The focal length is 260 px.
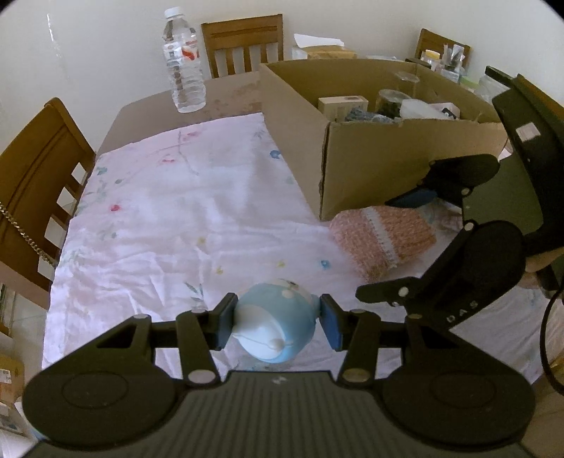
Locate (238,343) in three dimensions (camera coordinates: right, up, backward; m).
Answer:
(-0.030, -0.079, -0.183)

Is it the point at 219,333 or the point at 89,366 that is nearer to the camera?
the point at 89,366

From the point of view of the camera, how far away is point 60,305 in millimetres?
196

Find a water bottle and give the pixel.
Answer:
(183,67)

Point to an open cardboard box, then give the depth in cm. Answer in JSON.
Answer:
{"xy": [388, 159], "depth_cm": 21.0}

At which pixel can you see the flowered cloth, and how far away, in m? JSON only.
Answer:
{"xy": [176, 211], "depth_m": 0.270}

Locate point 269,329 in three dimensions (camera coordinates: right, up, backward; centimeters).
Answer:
(-0.4, -4.3, -11.8)

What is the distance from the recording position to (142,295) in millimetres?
207

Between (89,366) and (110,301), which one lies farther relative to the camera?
(110,301)

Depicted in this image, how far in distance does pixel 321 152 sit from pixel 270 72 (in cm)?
15.1

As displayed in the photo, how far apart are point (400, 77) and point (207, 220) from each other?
357mm

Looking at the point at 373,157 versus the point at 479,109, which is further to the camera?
the point at 479,109

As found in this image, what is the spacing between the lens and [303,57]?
1.636ft

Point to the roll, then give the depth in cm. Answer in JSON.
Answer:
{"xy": [381, 236], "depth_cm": 20.0}

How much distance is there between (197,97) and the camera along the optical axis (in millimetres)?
439

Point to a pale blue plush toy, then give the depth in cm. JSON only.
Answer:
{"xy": [275, 328], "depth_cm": 11.8}

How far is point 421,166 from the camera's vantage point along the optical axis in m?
0.227

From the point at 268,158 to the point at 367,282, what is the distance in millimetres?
198

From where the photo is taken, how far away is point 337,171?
8.23 inches

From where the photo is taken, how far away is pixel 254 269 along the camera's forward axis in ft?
0.734

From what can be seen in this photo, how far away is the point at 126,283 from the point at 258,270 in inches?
5.00

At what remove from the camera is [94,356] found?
5.6 centimetres
